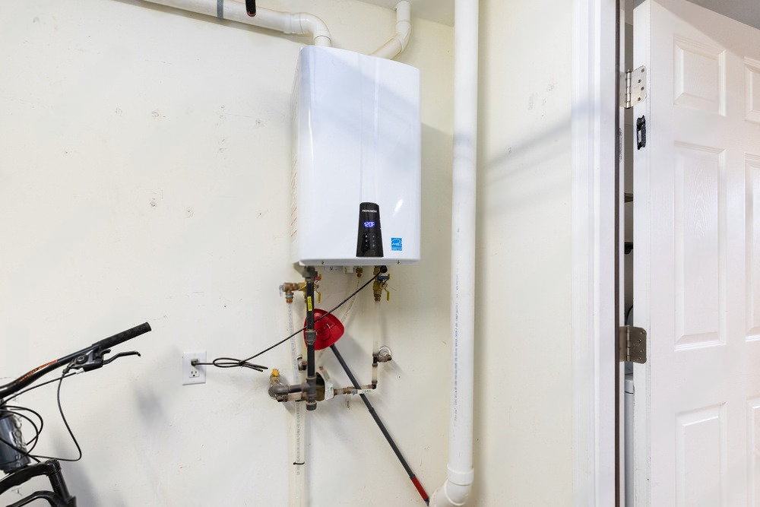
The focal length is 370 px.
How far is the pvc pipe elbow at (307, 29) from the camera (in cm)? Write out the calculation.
Edges: (289, 17), (331, 37)
Real span ≈ 15.9 cm
Span in the image = √((331 - 289)² + (37 - 17)²) = 47 px
Distance from the camera = focal length · real span / span in the image = 370 · 15.9 / 47 = 125.2 cm
